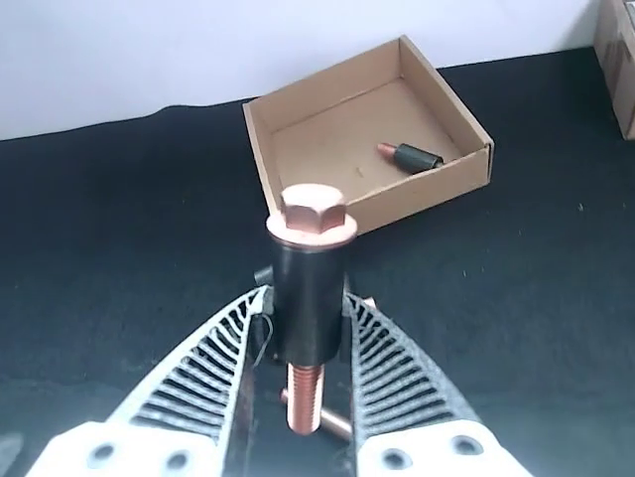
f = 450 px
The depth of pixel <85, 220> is 18.0 inches.
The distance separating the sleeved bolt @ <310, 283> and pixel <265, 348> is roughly 1.1 inches.
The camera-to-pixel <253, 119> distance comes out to 15.7 inches.
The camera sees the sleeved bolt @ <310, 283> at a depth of 4.5 inches.
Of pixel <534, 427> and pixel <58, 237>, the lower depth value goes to pixel <534, 427>.
